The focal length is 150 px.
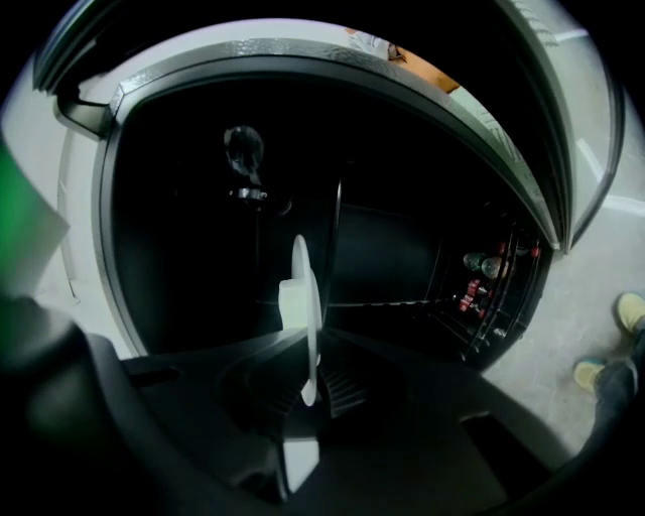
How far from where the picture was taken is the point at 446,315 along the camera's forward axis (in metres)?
0.352

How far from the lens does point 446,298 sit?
42.6cm
